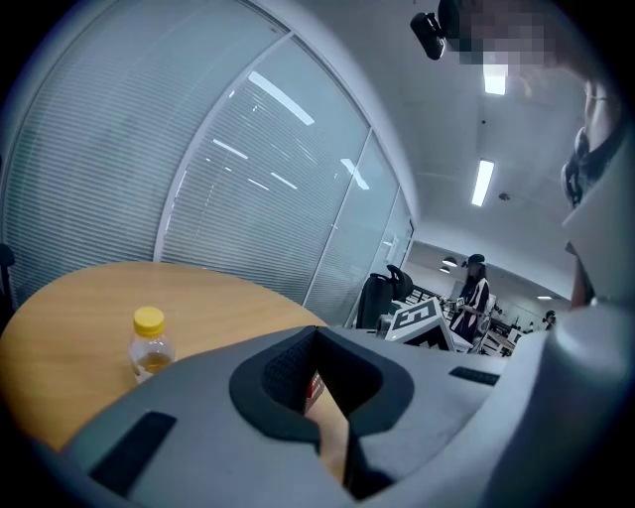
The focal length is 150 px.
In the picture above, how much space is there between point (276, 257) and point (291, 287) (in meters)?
0.321

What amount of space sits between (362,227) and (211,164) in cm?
149.5

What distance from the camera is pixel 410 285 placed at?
793 mm

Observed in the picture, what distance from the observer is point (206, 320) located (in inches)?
14.81

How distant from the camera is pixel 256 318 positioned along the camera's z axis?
506 millimetres

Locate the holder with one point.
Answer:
[314, 389]

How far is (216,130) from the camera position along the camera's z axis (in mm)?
530

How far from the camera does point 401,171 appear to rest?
1.901m

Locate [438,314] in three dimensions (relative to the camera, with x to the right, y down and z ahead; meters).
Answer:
(0.116, 0.058, 0.117)

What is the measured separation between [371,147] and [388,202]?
32.92 inches

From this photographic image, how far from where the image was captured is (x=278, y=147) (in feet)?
2.549

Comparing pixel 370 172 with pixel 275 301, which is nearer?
pixel 275 301

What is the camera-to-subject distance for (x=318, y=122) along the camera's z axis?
2.874 ft

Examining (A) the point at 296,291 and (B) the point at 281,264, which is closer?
(B) the point at 281,264

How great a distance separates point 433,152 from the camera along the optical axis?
2080 mm

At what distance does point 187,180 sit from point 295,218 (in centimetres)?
68.6

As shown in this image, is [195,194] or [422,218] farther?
[422,218]

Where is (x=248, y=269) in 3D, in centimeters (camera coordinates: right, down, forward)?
(-44.5, 9.9, 91.1)
